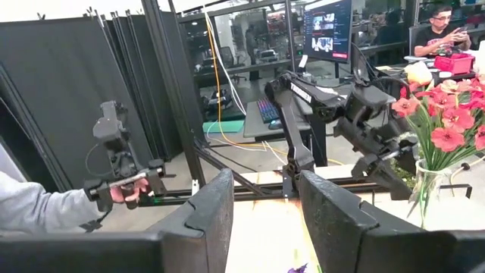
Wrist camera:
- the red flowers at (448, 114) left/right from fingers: right by 285 millimeters
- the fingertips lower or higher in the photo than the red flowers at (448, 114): lower
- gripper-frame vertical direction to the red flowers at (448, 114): down
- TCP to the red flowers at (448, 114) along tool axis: 252 millimeters
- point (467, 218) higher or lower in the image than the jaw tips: lower
